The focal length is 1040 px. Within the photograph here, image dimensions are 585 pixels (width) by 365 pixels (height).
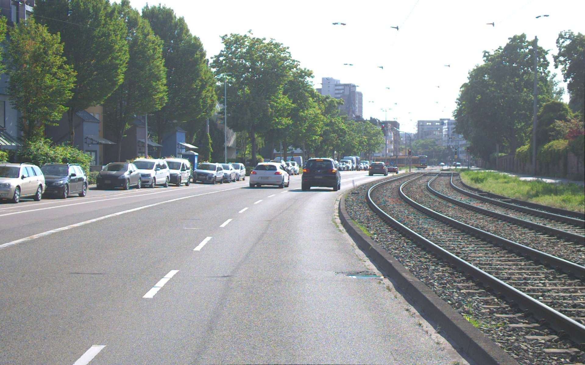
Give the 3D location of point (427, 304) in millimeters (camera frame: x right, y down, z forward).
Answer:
(1484, 1343, 11269)

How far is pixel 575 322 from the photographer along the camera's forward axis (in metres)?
9.23

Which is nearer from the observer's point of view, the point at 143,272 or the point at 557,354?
the point at 557,354

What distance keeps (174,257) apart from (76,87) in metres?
40.8

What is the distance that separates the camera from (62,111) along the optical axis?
5482 centimetres

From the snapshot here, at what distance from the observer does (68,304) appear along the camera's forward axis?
35.3 feet

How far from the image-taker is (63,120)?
55.6 m

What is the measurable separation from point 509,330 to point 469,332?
35.6 inches

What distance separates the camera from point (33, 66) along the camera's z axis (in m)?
54.4

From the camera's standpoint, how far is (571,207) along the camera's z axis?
30164 mm

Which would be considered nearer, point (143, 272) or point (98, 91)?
point (143, 272)

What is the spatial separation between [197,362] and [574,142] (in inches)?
2727

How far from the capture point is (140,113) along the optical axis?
7257 centimetres

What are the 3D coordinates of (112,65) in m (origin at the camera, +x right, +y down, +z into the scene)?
(-10.45, -6.61, 61.15)

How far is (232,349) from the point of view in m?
8.32

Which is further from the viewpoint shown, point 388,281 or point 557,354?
point 388,281

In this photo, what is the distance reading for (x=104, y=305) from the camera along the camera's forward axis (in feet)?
35.3

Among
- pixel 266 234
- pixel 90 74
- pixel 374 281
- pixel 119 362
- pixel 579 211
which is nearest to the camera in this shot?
pixel 119 362

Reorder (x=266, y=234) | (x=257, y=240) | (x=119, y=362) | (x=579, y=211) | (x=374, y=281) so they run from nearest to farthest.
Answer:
(x=119, y=362)
(x=374, y=281)
(x=257, y=240)
(x=266, y=234)
(x=579, y=211)

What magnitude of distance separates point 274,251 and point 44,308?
23.7 feet

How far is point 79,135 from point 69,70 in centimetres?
1192

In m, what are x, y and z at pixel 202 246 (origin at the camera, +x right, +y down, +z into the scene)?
(-1.50, 1.16, 17.82)

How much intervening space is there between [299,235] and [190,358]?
12689 millimetres
